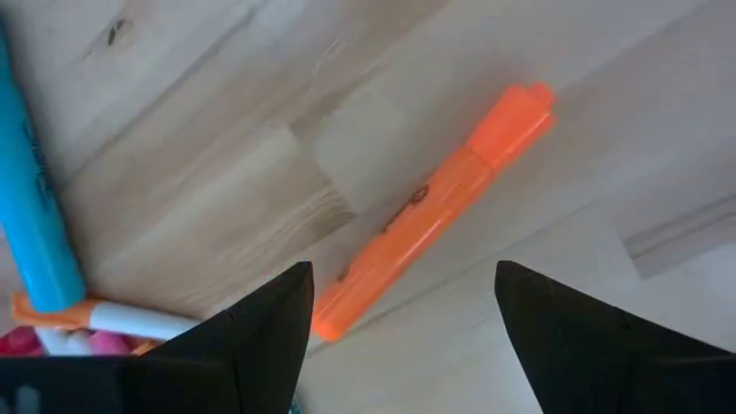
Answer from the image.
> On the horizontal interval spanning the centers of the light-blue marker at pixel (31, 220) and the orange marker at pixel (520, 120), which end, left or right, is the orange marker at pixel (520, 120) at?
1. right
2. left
1
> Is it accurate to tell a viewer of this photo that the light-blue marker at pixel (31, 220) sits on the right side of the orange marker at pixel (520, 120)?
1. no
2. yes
1
